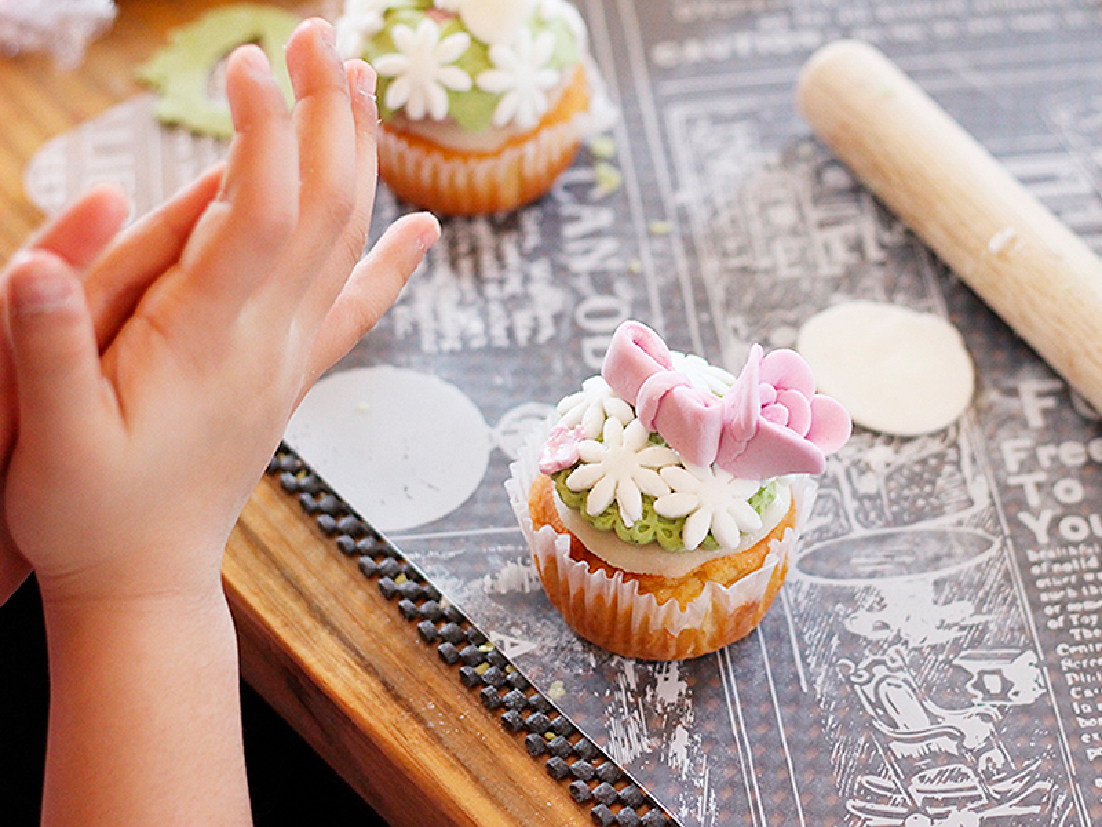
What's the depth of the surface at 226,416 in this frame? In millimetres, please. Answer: 332
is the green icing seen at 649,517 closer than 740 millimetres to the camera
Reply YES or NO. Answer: YES
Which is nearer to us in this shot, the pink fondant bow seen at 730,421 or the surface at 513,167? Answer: pink fondant bow seen at 730,421
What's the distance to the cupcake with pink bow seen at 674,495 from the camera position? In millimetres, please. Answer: 378
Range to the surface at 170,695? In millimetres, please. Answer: 344
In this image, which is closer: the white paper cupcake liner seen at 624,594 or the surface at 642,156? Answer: white paper cupcake liner seen at 624,594
